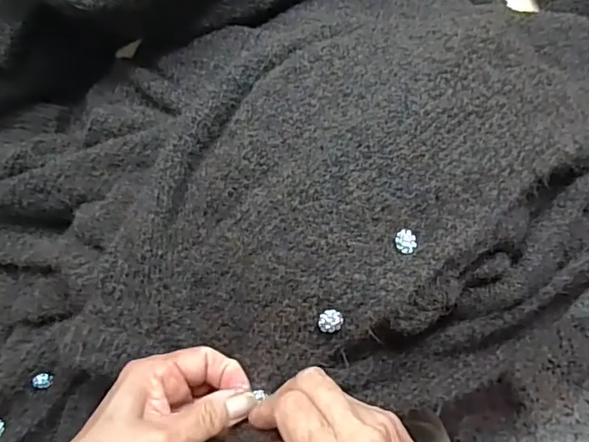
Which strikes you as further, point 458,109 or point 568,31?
point 568,31

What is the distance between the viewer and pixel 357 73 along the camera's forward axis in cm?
36.7

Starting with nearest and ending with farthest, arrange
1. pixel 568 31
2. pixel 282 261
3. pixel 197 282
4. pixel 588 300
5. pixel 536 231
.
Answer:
pixel 282 261, pixel 197 282, pixel 536 231, pixel 568 31, pixel 588 300

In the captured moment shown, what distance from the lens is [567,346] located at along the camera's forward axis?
1.188 metres

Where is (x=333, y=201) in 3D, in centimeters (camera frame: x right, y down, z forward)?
(2.4, -1.2, 32.6)

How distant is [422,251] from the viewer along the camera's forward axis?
33.2 cm

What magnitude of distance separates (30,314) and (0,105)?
220mm

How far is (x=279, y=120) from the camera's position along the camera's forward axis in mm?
361

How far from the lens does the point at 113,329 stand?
0.365 m

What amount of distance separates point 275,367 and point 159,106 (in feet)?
0.868

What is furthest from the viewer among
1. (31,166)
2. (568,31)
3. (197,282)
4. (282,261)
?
(568,31)

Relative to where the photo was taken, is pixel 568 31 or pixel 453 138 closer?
pixel 453 138

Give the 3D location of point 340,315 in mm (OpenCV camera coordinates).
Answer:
(28, 56, 321)

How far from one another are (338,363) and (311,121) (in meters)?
0.157

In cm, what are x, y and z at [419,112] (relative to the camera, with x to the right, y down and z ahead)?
(8.1, -7.0, 34.1)

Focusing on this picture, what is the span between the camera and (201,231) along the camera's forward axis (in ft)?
1.210

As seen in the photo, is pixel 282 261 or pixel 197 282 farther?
pixel 197 282

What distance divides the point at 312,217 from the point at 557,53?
0.338 metres

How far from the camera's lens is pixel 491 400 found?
1.187 m

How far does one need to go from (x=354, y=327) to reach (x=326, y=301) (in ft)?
0.077

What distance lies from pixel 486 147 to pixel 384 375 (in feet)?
0.548

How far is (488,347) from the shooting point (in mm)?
415

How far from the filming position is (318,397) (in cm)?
28.6
